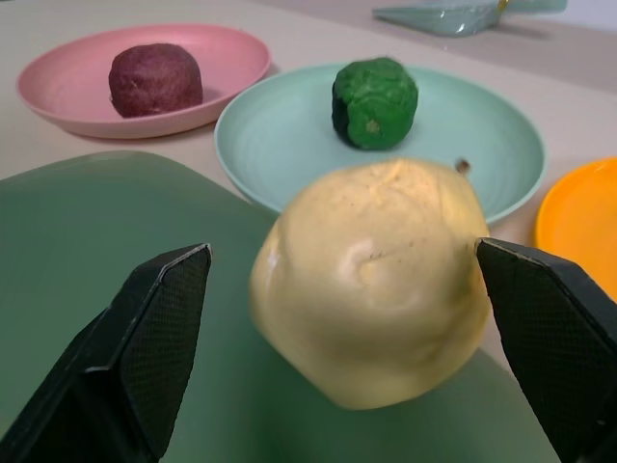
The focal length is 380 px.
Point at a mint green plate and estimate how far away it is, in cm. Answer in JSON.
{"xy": [277, 140], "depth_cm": 25.7}
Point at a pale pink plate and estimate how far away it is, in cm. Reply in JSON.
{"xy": [63, 86], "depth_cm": 31.6}
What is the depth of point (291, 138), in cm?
25.9
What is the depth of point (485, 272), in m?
0.094
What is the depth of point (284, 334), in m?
0.099
